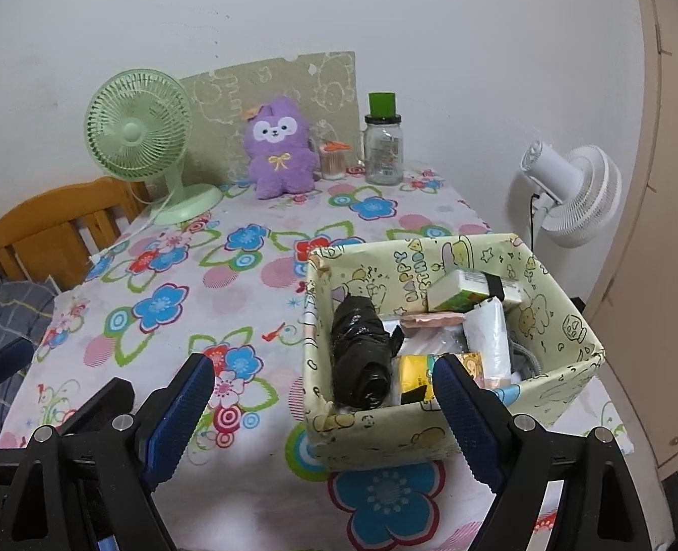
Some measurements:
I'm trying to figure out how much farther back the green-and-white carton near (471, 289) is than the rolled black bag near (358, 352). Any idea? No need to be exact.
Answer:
40 mm.
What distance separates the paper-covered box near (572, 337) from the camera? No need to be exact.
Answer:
173 mm.
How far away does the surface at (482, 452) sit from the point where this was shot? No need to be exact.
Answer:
69 mm.
